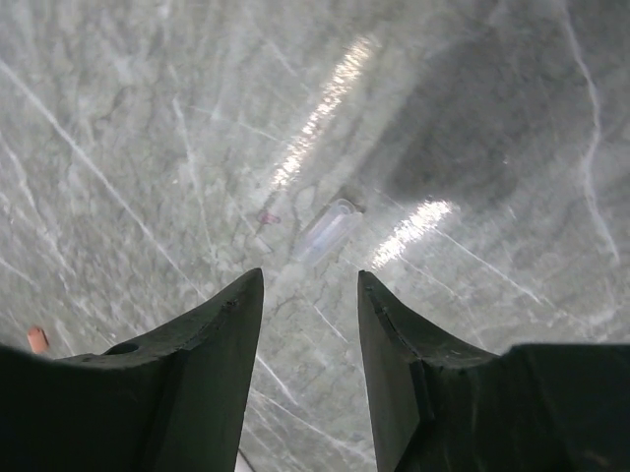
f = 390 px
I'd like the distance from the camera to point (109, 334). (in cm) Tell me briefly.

The camera is separated from point (109, 334) by 33.8 centimeters.

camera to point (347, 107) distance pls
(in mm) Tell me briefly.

Point (347, 107) is at a depth of 152 millimeters.

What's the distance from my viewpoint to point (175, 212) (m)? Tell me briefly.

Along the camera's viewing axis, point (175, 212) is 0.221 meters out.

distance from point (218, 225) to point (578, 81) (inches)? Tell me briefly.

The distance from point (218, 225) to point (578, 81) is 6.8 inches.

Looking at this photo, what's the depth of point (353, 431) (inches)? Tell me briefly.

In this image, the depth of point (353, 431) is roughly 11.1 inches.

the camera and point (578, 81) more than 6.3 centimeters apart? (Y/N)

Y.

